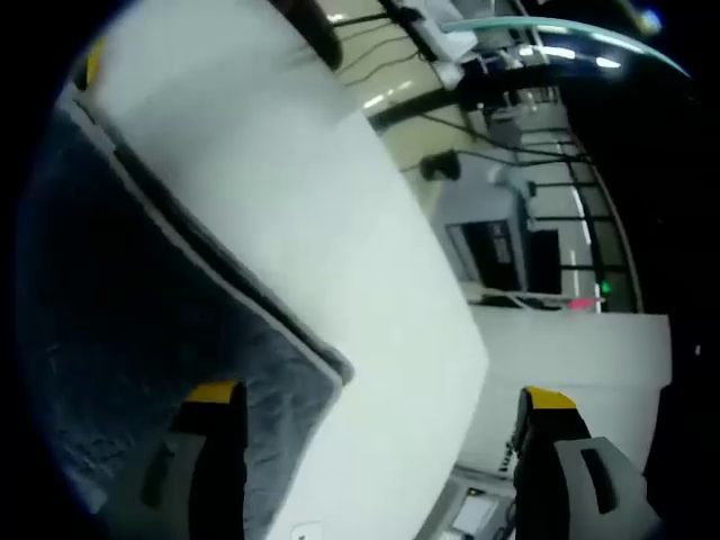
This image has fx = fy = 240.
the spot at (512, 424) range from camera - 5.5ft.
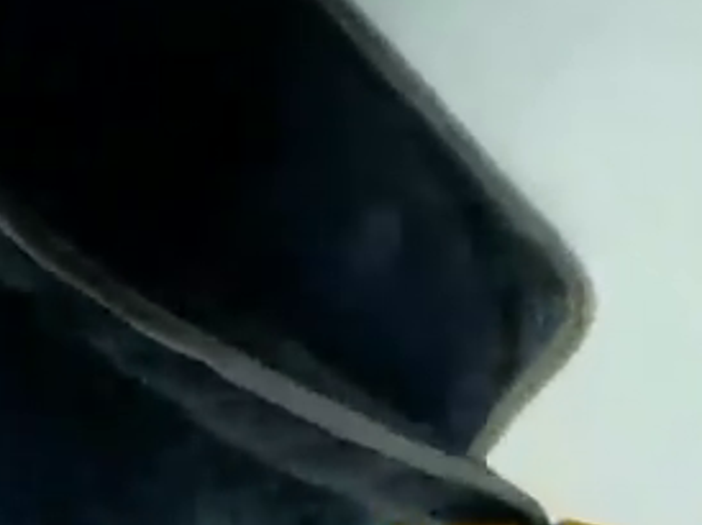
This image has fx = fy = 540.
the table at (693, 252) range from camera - 0.7ft.
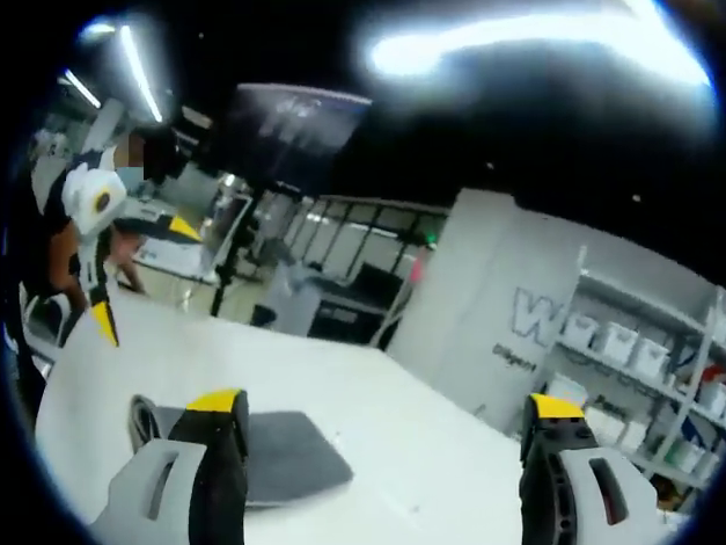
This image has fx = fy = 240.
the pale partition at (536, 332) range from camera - 6.4ft.
